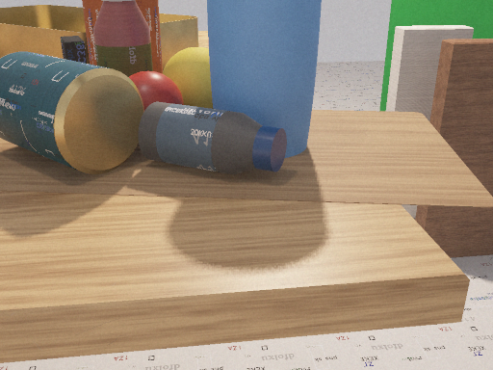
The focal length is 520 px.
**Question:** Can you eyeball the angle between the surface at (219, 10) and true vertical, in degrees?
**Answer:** 0

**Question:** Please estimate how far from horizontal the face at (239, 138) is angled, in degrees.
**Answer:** 60

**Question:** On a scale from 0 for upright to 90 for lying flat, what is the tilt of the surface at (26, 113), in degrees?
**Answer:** 13

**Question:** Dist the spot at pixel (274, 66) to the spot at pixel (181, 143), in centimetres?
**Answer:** 8.5

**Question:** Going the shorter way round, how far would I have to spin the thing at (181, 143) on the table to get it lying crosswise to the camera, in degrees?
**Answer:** 25

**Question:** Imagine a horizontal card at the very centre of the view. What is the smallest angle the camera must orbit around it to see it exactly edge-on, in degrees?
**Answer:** 24

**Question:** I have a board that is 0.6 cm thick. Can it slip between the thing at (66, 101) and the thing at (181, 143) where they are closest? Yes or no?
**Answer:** no

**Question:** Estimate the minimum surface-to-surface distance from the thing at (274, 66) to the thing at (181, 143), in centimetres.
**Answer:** 0.4

